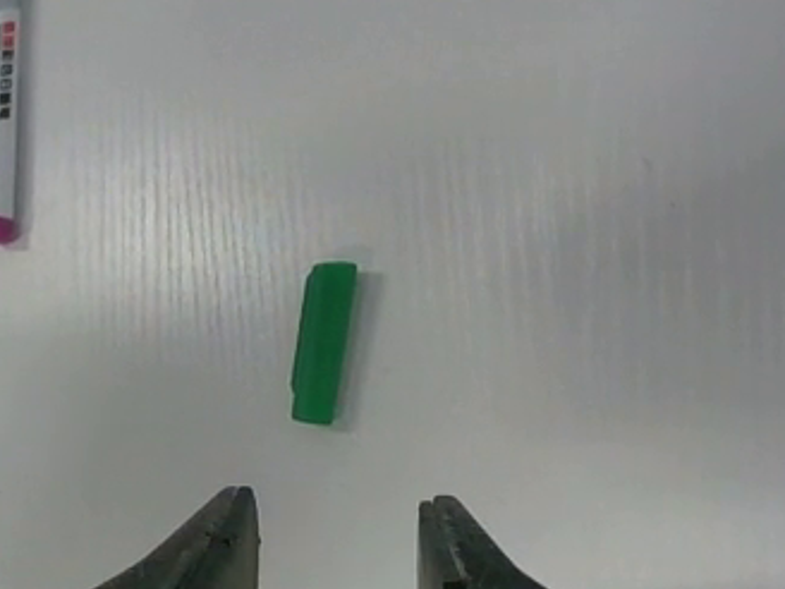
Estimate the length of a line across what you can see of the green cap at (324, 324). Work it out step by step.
Real size ≈ 4.1 cm
Endpoints: (310, 423), (334, 262)
Size in pixels = √((334 - 310)² + (423 - 262)²) = 163 px
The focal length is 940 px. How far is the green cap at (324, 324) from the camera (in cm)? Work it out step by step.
Distance from the camera = focal length × real size / size in pixels = 940 × 4.1 / 163 = 23.6 cm
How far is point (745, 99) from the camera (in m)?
0.211
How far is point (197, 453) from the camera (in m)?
0.262
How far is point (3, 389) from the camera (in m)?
0.287
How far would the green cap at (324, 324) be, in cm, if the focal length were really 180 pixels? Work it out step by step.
Distance from the camera = focal length × real size / size in pixels = 180 × 4.1 / 163 = 4.5 cm
